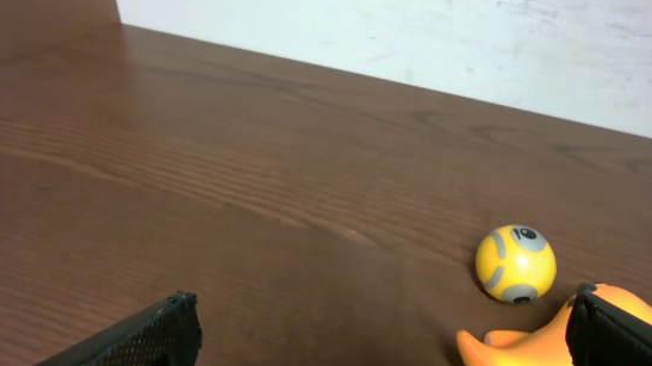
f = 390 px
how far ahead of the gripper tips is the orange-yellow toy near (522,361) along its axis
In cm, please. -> 6.9 cm
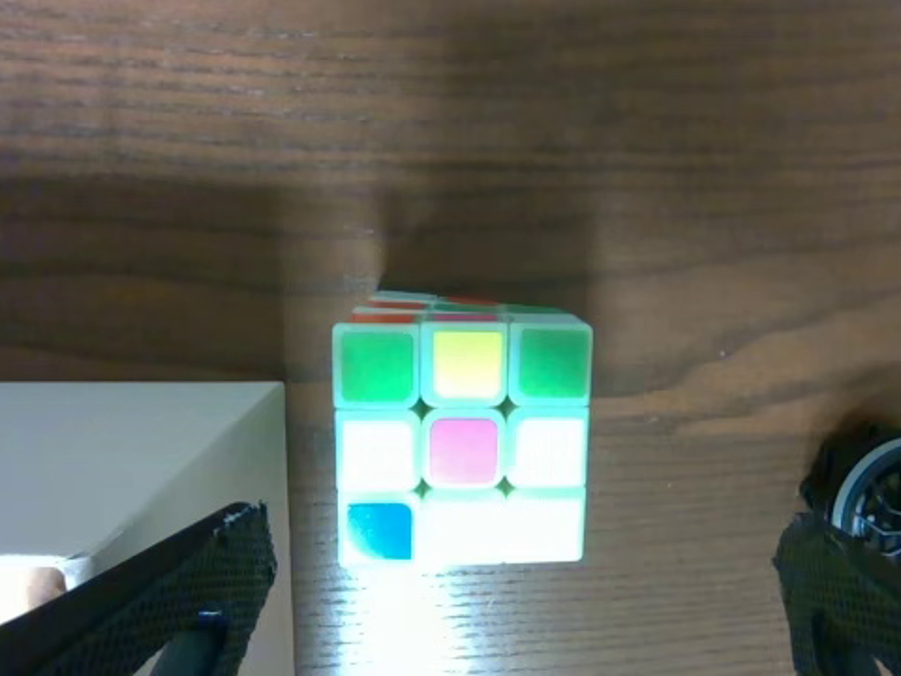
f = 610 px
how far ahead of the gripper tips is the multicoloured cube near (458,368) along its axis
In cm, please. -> 4.4 cm
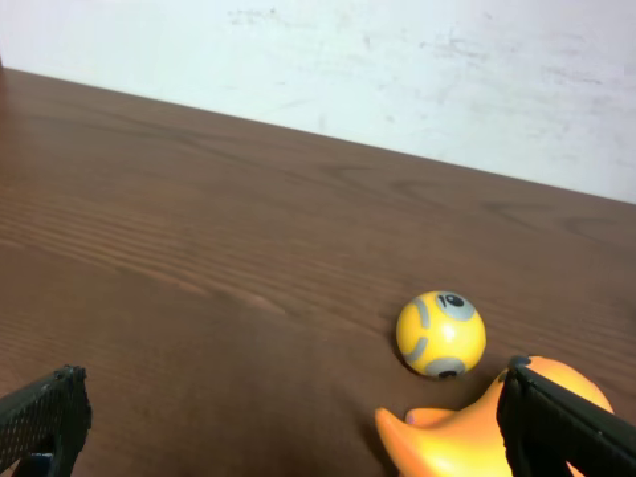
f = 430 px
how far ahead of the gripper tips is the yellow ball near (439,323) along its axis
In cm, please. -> 15.1 cm
